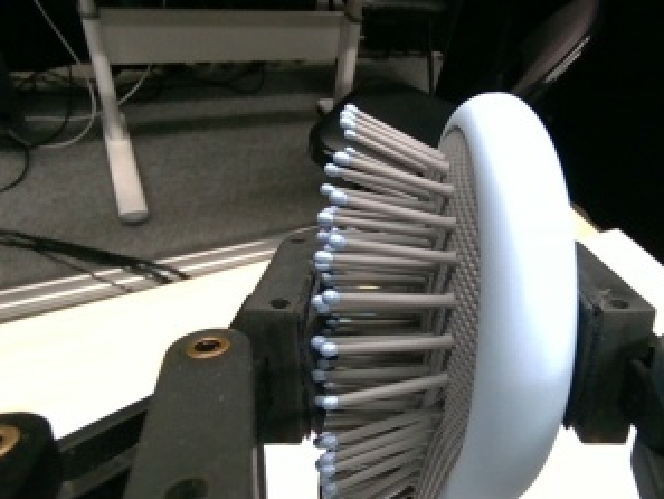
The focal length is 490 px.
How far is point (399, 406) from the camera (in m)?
0.089
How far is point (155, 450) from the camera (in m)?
0.055
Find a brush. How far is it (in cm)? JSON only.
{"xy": [441, 341], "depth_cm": 8.7}
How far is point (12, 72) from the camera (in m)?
1.491
